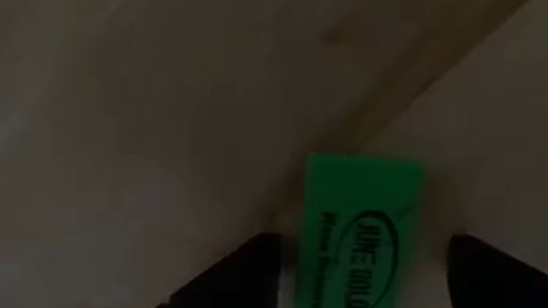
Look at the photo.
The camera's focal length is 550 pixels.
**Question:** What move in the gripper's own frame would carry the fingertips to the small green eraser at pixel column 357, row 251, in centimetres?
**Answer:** left: 0.3 cm / up: 0.2 cm / forward: 0.1 cm

